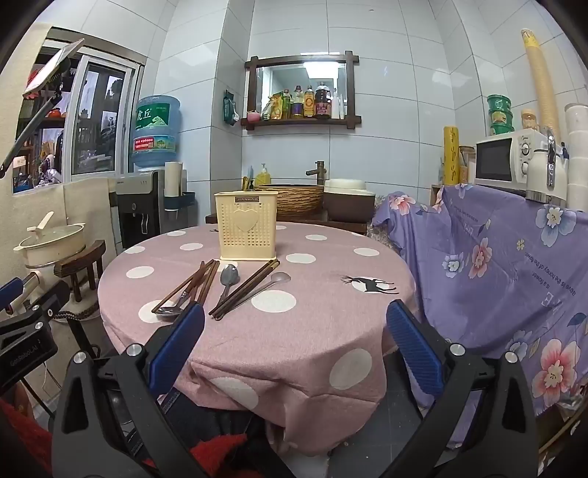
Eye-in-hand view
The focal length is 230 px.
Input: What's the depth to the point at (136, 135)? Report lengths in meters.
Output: 0.856 meters
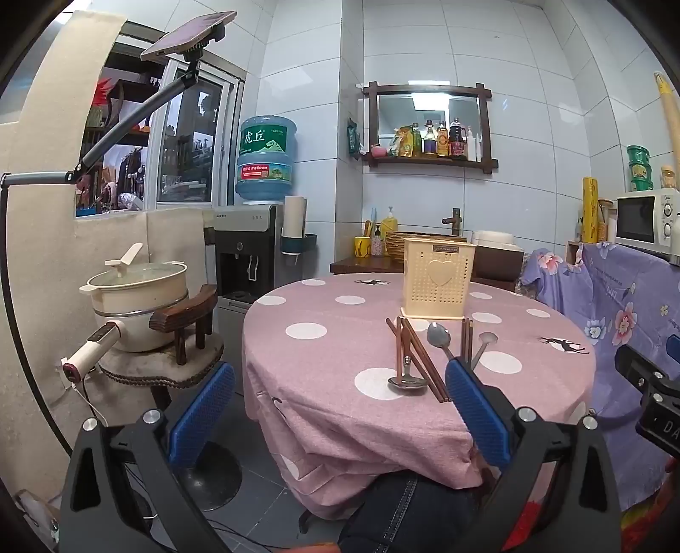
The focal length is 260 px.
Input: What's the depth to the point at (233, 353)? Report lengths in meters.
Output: 1.143 meters
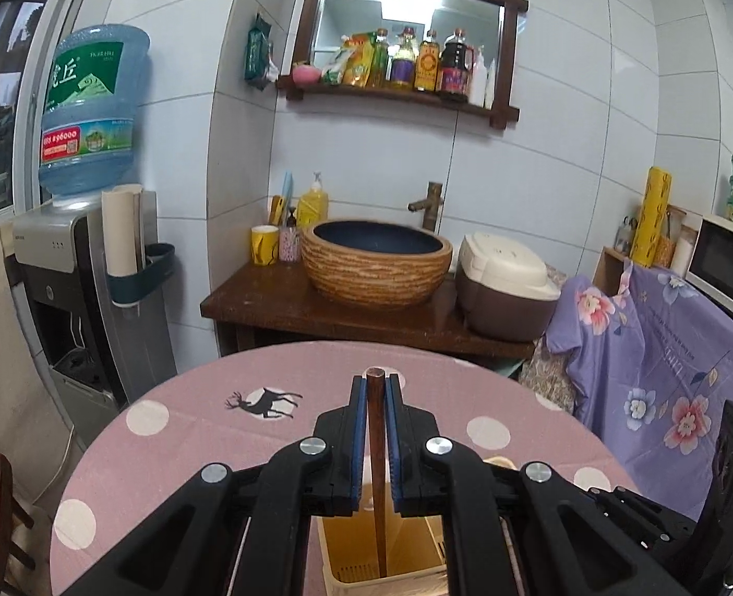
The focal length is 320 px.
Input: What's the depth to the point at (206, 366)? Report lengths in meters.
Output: 0.479 meters
